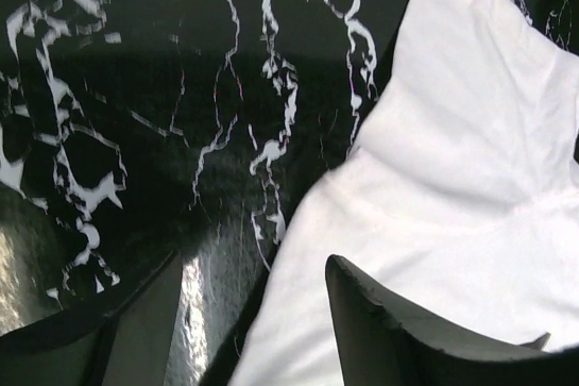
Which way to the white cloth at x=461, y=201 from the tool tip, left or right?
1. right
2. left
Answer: 1. right
